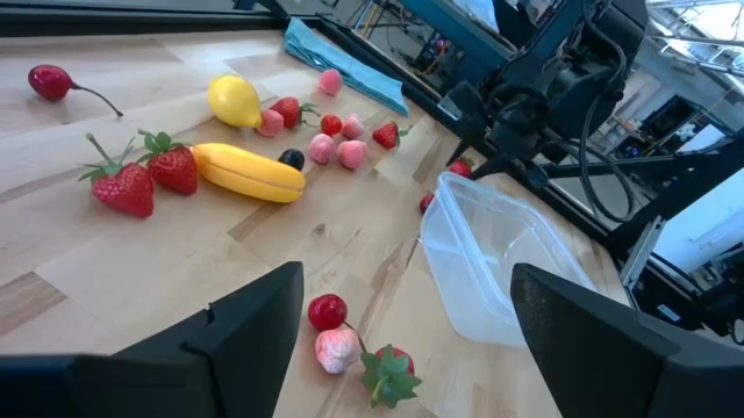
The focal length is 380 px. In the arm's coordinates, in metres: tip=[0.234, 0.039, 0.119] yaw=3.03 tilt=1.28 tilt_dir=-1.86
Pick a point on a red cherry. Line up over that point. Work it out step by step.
Red cherry: at (328, 312)
Going straight down, the gripper lands: below the picture
Error right in the picture ~ 0.038 m
Error up in the picture ~ 0.099 m
Picture right, in the arm's axes = (cos(yaw), sin(yaw)) = (cos(3.03), sin(3.03)) = (-0.994, 0.111)
Picture up, in the arm's axes = (-sin(yaw), cos(yaw)) = (-0.111, -0.994)
Move = error right * picture right + error up * picture up = 0.038 * (-0.994, 0.111) + 0.099 * (-0.111, -0.994) = (-0.049, -0.094) m
New position = tip + move = (0.234, 0.039) + (-0.049, -0.094) = (0.185, -0.055) m
Distance to move = sqrt((-0.049)**2 + (-0.094)**2) = 0.106 m
Already lined up (within 0.02 m)? 0.106 >= 0.02, so no
